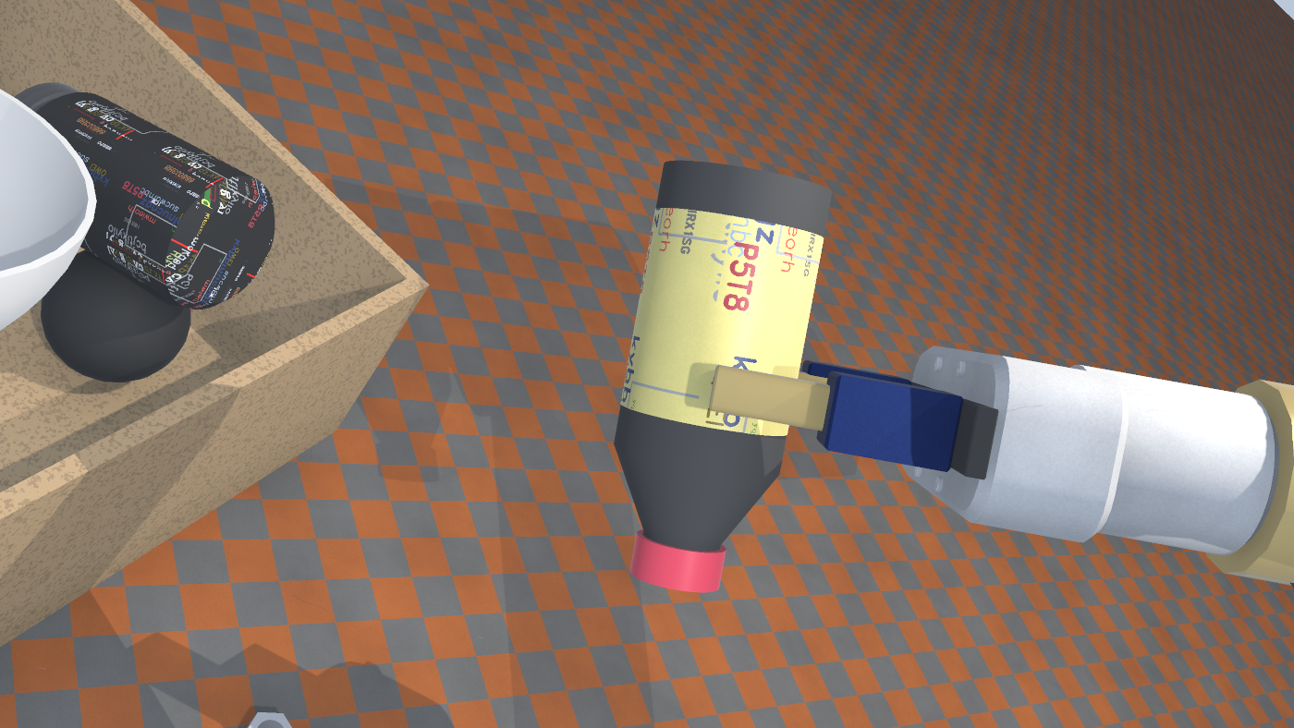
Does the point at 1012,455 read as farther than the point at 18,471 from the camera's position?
No

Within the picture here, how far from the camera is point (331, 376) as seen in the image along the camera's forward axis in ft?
1.90

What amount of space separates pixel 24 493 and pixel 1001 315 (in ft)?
3.38

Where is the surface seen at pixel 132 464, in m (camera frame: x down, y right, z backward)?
(0.038, -0.194, -0.456)

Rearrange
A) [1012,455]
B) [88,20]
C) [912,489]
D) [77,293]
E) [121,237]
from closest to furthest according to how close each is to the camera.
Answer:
[1012,455] < [121,237] < [77,293] < [88,20] < [912,489]

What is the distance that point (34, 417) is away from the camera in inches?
22.21

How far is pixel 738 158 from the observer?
3.800 ft

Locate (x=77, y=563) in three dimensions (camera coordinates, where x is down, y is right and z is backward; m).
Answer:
(0.080, -0.230, -0.489)

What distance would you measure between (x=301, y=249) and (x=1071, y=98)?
1.67 meters

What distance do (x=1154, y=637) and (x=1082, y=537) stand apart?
74.7 cm

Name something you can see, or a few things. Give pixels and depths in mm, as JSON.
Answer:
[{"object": "jar", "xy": [162, 200], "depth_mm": 512}, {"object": "ball", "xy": [111, 322], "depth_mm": 556}]

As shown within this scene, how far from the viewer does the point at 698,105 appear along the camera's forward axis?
1.19 metres

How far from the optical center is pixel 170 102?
61.3cm

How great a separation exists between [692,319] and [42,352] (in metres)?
0.38

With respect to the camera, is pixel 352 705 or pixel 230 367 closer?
pixel 352 705

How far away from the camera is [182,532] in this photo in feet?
1.87

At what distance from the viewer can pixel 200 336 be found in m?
0.65

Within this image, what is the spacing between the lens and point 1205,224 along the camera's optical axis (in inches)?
75.98
